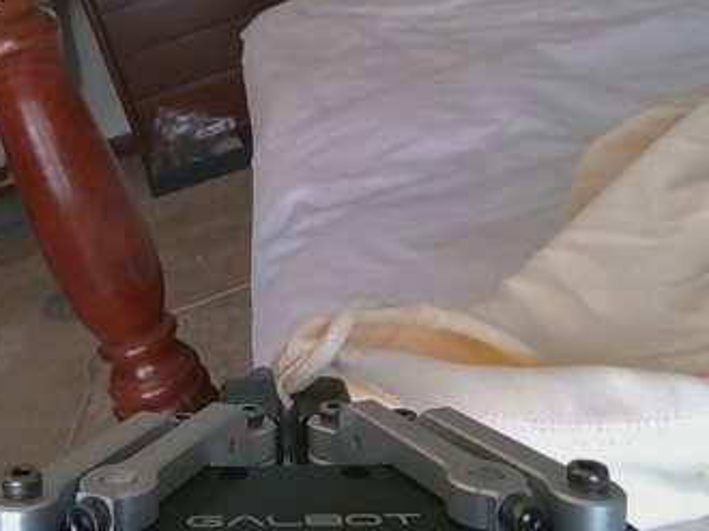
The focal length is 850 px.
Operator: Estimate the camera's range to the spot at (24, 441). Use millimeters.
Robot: Approx. 1721 mm.
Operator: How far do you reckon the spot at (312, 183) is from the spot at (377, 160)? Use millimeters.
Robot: Approx. 59 mm.
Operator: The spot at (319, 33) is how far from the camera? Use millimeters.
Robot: Approx. 1372 mm.
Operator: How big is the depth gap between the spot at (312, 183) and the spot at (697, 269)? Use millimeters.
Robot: Approx. 425 mm.
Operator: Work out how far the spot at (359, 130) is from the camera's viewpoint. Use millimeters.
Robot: Approx. 813 mm.
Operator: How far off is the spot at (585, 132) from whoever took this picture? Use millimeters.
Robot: Approx. 687 mm.
